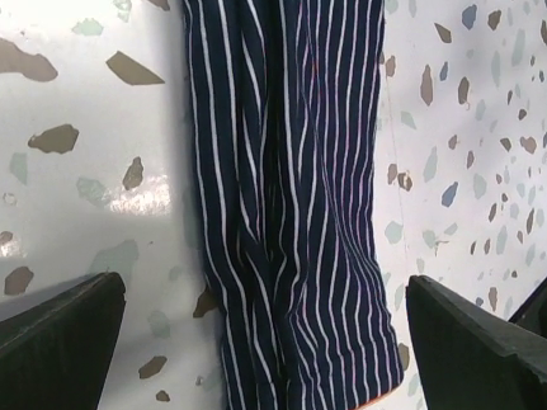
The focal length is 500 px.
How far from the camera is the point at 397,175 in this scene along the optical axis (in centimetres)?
24.9

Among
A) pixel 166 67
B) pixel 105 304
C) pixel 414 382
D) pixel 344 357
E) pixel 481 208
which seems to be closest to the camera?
pixel 105 304

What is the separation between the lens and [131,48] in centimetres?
15.0

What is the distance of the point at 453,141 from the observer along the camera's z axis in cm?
28.2

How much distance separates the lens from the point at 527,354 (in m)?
0.085

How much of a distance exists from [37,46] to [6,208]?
0.144ft

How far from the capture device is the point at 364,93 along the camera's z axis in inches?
7.97

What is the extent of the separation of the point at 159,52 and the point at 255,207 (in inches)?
2.26

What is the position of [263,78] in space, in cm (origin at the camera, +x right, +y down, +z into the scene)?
(-0.3, -3.9, 15.3)

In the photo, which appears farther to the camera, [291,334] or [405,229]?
[405,229]

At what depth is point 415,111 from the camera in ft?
0.832

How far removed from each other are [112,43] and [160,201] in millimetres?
50

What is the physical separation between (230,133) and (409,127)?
0.418ft

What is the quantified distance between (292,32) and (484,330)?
101 millimetres

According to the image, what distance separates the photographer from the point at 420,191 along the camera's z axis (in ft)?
0.868

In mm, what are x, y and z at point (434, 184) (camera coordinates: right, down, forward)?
(90, -11, 273)

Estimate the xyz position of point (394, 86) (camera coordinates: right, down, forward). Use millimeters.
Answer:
(59, -57, 239)

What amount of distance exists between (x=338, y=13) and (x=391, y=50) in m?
0.056

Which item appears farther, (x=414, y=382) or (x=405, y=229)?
(x=414, y=382)

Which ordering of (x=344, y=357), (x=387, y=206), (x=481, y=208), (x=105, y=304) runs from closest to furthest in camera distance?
(x=105, y=304), (x=344, y=357), (x=387, y=206), (x=481, y=208)

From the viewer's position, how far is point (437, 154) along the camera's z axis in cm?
27.2

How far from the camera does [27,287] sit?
138mm

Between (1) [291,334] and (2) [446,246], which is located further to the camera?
(2) [446,246]
